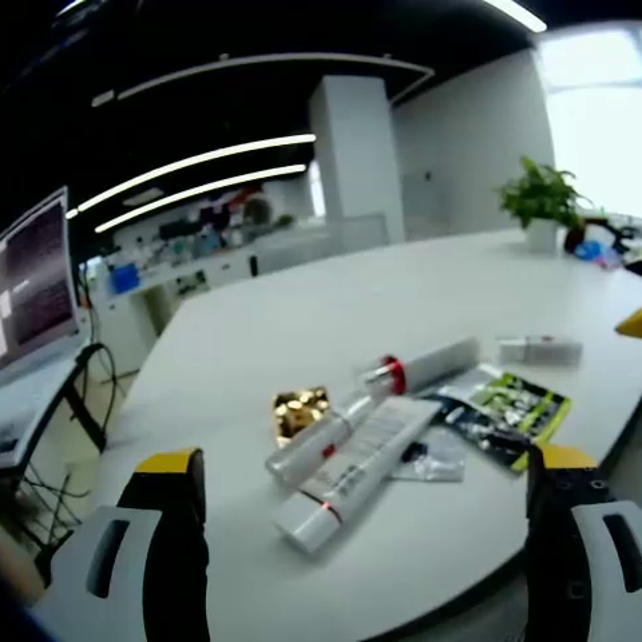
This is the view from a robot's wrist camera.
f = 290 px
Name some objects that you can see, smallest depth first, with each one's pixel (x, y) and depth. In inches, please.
- white squeeze tube: [349, 478]; 7.4 in
- clear plastic packet: [439, 454]; 8.8 in
- white squeeze tube: [310, 447]; 8.9 in
- gold foil packet: [293, 411]; 11.2 in
- green potted plant: [543, 199]; 29.6 in
- blue box: [125, 278]; 77.8 in

